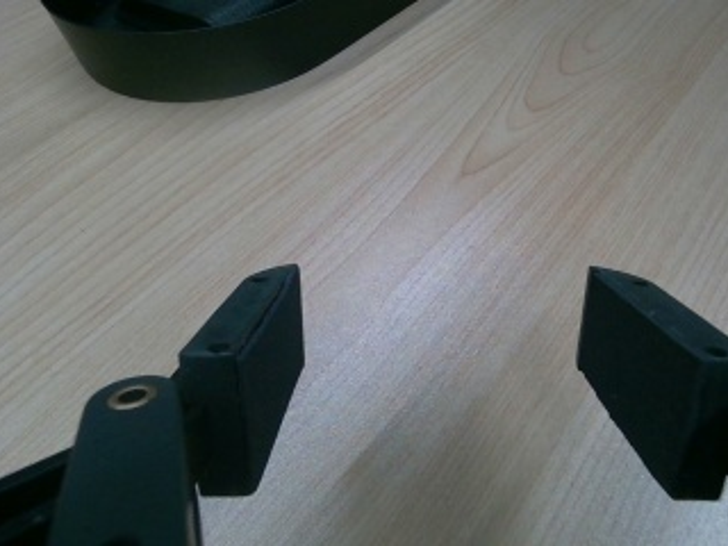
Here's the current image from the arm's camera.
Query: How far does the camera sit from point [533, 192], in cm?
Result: Roughly 16.9 cm.
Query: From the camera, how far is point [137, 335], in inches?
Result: Maybe 6.0 in.
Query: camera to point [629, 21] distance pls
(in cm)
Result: Its depth is about 22.5 cm.
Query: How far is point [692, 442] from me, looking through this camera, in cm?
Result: Approximately 6.6 cm.
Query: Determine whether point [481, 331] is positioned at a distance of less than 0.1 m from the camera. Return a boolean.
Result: false
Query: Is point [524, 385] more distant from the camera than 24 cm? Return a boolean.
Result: false
